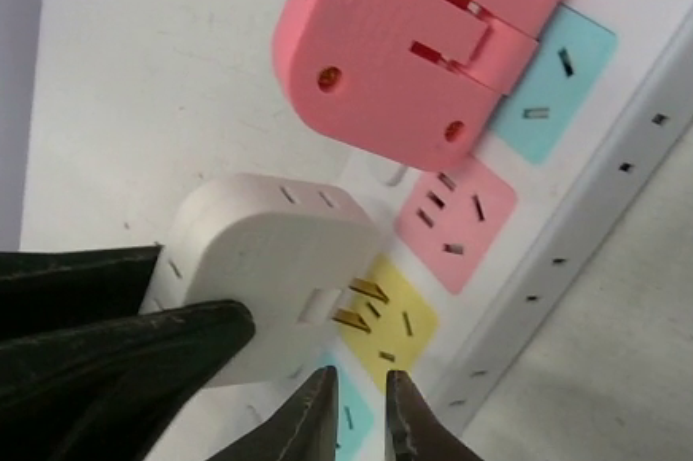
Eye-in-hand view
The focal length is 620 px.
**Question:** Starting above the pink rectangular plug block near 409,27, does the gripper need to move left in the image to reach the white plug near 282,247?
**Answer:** yes

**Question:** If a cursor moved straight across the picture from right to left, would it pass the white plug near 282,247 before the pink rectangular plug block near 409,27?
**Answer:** no

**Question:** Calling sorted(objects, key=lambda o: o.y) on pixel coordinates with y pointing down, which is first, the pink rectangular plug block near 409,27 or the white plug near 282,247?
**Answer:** the pink rectangular plug block

